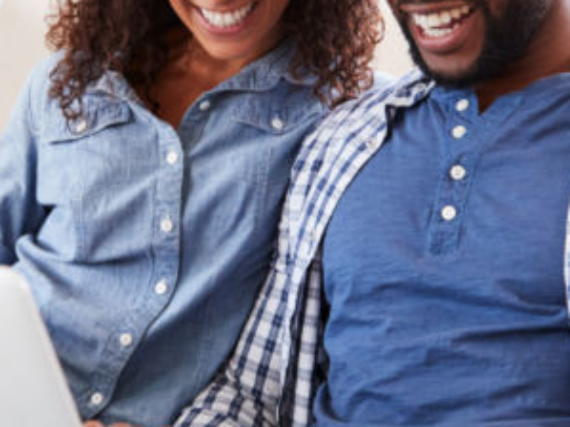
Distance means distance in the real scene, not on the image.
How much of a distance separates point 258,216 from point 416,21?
254 millimetres

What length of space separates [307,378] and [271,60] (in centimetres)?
34

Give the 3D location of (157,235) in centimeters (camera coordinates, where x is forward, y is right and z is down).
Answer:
(117, -12, 2)

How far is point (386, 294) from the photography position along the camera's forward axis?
3.32ft

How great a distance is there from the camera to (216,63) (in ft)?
4.22

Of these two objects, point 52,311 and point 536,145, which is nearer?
point 536,145

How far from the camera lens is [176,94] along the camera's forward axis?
1284 millimetres

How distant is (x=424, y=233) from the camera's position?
102 cm

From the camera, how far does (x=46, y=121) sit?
1280 millimetres

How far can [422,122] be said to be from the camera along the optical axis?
1107 mm

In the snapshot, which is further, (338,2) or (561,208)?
(338,2)

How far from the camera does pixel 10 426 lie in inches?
24.9

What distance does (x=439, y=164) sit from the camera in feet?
3.43

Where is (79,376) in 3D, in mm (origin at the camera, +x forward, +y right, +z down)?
(1166, -194, 154)

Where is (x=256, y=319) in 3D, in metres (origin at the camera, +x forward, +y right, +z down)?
(1.15, -0.03, 0.10)

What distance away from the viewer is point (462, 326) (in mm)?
958

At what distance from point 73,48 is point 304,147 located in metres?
0.30

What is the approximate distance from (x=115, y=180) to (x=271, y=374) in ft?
0.82

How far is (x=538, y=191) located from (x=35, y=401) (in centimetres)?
50

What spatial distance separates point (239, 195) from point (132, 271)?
13 centimetres

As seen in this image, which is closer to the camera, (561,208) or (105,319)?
(561,208)
